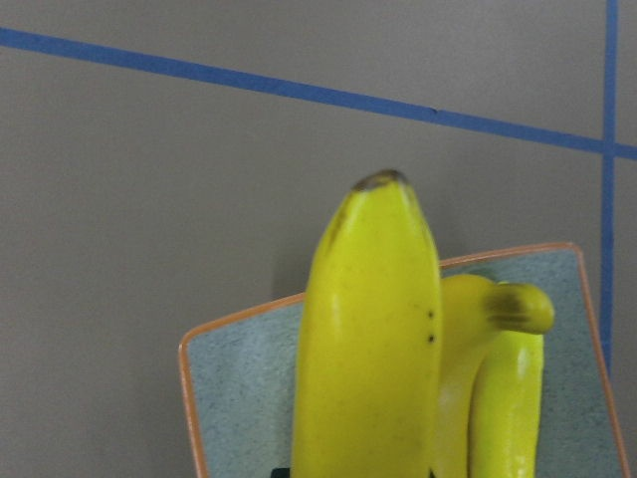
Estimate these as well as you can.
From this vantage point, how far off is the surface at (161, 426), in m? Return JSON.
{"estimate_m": 0.25}
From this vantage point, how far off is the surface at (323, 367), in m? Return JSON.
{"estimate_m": 0.11}
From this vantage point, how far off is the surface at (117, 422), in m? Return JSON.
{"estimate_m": 0.25}
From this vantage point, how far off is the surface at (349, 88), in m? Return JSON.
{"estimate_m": 0.29}
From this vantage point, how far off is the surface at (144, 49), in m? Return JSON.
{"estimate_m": 0.26}
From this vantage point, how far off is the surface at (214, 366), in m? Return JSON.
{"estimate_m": 0.20}
